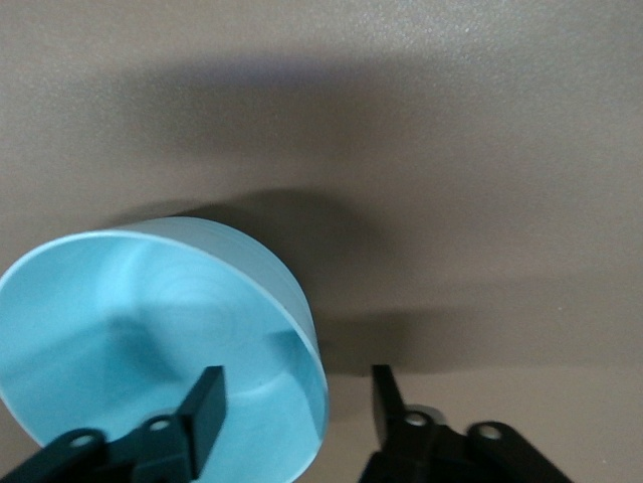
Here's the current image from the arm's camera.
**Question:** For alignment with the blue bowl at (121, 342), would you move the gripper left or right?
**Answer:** Left.

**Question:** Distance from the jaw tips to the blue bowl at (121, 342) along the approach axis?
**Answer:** 0.01 meters.

